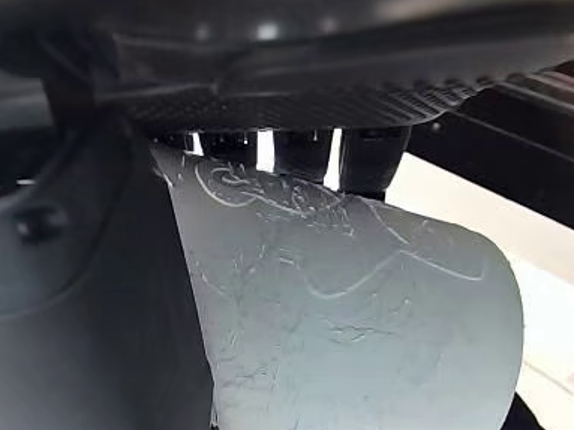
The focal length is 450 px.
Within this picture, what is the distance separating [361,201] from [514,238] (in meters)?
0.349

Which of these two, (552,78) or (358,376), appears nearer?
(358,376)

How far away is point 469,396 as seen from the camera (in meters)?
0.107

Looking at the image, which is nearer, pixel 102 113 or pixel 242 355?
pixel 102 113

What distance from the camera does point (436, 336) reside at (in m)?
0.104

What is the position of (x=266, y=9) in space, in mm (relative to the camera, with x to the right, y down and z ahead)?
(-2, -21, 50)

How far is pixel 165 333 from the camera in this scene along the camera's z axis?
6.4cm

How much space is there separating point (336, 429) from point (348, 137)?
0.253ft

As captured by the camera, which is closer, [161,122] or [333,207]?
[161,122]

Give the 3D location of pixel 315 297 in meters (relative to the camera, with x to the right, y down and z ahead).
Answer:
(0.006, 0.017, 0.094)

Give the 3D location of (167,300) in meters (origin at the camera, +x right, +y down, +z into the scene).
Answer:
(-0.018, 0.013, 0.065)

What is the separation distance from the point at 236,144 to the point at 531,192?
398 mm

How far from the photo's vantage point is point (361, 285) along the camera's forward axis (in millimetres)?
99

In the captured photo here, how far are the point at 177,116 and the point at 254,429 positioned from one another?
65mm

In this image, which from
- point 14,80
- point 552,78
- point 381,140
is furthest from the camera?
point 552,78

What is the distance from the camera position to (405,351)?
0.101m

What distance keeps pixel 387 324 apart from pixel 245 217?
0.127 feet

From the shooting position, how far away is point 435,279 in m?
0.107

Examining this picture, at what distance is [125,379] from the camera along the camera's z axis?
0.057 metres

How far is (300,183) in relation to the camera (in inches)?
4.13

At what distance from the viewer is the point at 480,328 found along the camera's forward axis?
0.356 feet

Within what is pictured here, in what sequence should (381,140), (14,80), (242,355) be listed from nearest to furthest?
(14,80), (242,355), (381,140)

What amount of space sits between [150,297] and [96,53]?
3.2 cm
